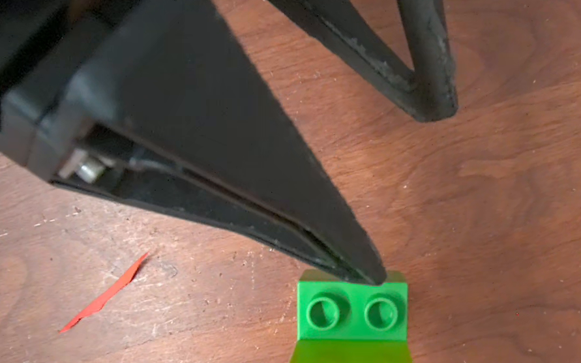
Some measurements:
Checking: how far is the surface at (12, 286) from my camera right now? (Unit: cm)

Depth: 24.1 cm.

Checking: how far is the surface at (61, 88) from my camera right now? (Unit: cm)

Depth: 8.1 cm.

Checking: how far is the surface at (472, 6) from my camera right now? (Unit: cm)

Depth: 20.6 cm.

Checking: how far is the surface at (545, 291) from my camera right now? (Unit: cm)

Depth: 20.0 cm.

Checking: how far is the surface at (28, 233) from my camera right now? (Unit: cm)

Depth: 23.9 cm.

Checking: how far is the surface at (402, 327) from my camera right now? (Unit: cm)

Depth: 10.8 cm.

